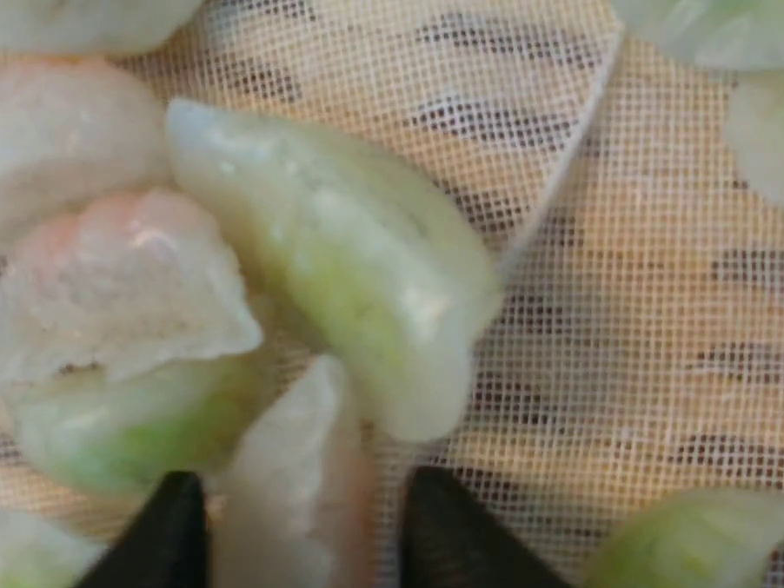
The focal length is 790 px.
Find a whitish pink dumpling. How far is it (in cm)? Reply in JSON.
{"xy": [49, 131], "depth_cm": 11.2}
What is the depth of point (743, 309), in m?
0.109
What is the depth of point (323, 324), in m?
0.107
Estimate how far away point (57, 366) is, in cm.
11.3
